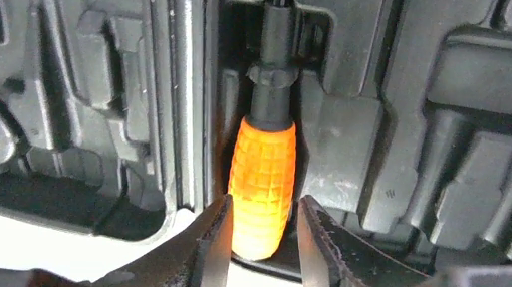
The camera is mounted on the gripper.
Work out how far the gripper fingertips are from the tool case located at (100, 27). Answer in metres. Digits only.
0.087

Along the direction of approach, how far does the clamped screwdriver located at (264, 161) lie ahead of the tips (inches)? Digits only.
0.4

